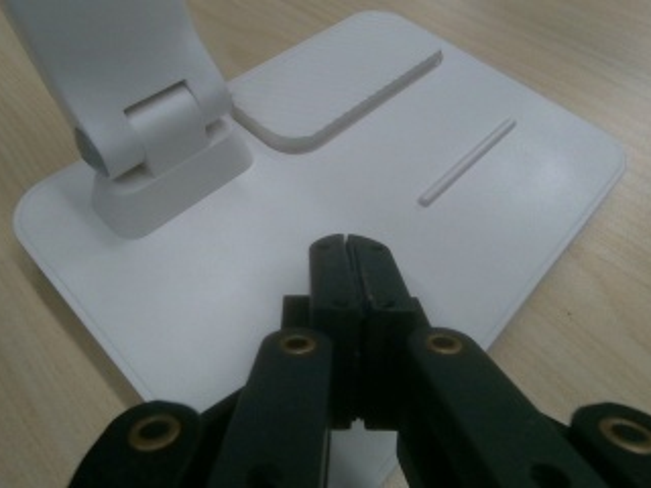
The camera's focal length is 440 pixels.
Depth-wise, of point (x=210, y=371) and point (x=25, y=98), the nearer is point (x=210, y=371).
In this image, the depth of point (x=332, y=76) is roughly 159mm.
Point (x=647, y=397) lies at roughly 122mm from the camera.
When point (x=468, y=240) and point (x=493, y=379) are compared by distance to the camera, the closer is point (x=493, y=379).
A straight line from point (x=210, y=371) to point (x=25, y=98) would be 148mm long.
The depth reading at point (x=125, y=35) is 97mm.
